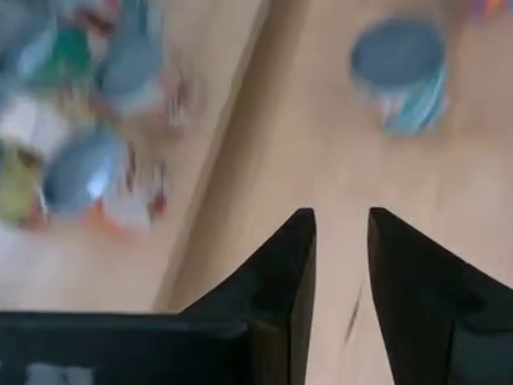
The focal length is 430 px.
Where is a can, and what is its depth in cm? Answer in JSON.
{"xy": [397, 70], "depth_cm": 28.3}
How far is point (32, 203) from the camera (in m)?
0.346
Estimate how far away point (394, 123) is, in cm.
32.4
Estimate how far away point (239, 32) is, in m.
0.373
